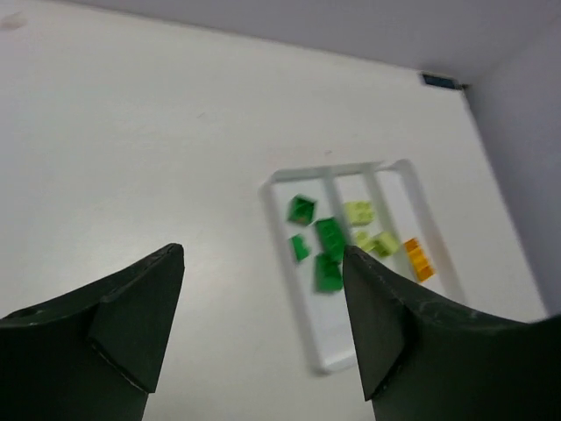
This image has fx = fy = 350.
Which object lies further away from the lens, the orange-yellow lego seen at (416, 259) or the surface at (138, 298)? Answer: orange-yellow lego seen at (416, 259)
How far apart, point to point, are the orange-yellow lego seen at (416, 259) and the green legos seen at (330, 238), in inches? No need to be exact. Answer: 6
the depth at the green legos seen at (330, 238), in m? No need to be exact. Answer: 0.49
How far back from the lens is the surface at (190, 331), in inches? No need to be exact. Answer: 16
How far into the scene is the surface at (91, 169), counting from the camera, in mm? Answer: 417
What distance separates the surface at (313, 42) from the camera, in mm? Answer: 616
